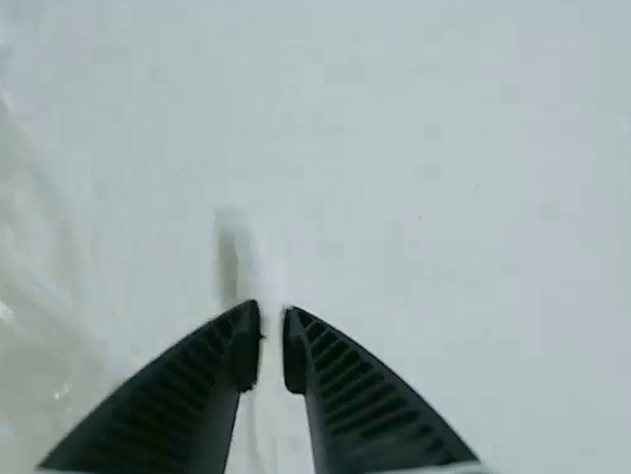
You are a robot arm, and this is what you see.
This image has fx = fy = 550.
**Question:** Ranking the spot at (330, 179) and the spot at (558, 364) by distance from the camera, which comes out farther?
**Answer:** The spot at (558, 364)

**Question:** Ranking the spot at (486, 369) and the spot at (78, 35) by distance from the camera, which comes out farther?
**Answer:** The spot at (486, 369)

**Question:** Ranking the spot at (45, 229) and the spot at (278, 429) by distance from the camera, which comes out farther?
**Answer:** The spot at (278, 429)

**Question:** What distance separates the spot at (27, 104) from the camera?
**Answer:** 21.3 centimetres

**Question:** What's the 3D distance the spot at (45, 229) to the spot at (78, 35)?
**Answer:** 8.0 centimetres

